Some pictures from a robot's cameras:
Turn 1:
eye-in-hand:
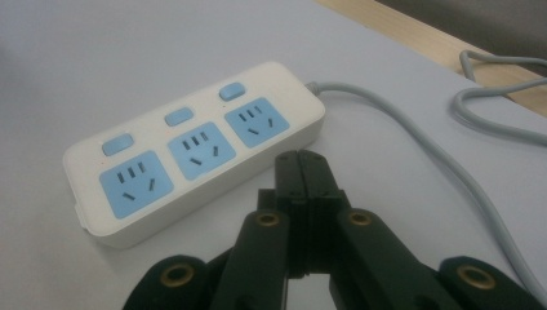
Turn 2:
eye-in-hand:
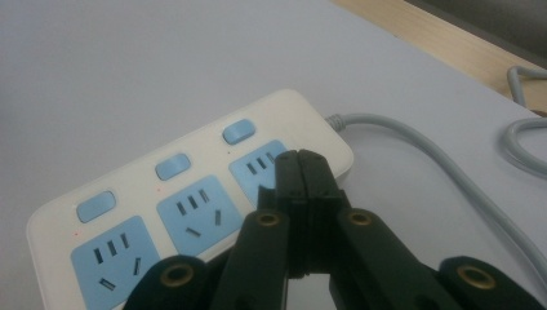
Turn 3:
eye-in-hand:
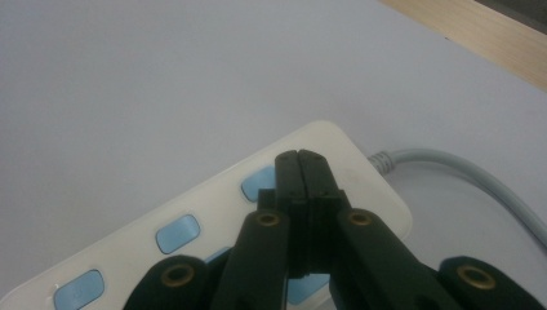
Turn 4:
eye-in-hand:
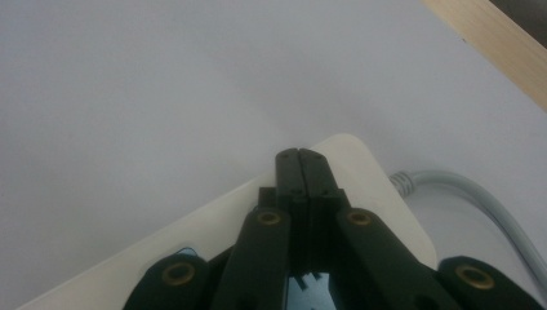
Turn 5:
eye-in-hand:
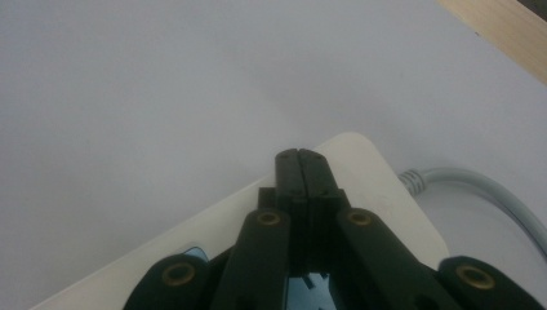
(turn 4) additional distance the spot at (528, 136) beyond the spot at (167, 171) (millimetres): 51
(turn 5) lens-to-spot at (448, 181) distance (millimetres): 156
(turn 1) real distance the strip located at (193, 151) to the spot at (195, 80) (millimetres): 101
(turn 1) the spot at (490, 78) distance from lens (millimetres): 305
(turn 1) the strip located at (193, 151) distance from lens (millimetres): 178
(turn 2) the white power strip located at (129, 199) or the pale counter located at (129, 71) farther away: pale counter
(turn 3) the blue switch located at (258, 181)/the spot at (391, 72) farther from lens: spot at (391, 72)
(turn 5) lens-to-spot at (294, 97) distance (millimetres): 161
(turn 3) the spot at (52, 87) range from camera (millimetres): 191
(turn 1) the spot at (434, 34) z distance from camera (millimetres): 344
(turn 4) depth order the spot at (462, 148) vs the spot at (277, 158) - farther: spot at (462, 148)
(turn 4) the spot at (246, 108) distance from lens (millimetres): 152
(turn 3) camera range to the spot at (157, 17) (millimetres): 221
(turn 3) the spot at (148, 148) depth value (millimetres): 171
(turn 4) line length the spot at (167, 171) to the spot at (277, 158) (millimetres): 65
